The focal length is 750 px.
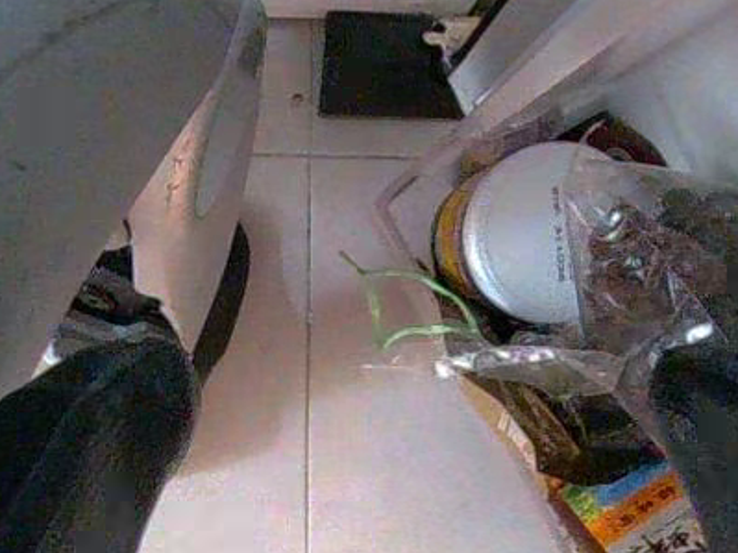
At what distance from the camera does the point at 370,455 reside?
22.11 inches

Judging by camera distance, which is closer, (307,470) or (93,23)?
(93,23)

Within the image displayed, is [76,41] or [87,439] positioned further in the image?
[76,41]

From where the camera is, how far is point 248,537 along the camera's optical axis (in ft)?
1.806

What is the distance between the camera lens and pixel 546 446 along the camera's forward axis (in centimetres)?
33.6

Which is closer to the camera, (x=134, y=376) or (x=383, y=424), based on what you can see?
(x=134, y=376)

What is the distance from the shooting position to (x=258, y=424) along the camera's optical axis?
572 millimetres

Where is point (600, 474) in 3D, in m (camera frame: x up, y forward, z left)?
(-0.089, 0.337, -0.104)

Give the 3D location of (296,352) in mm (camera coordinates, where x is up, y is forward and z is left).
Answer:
(-59, 582, 56)

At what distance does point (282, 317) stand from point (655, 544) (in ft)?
1.129

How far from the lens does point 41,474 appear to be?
0.065m

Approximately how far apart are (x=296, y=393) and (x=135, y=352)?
1.639 feet

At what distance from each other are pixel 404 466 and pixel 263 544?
0.387ft

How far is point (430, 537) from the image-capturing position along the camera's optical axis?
1.788ft

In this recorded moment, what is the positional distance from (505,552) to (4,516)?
52.5 centimetres

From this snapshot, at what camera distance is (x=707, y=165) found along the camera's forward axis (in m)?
0.295

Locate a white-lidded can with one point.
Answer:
(537, 230)

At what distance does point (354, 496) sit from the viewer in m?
0.555
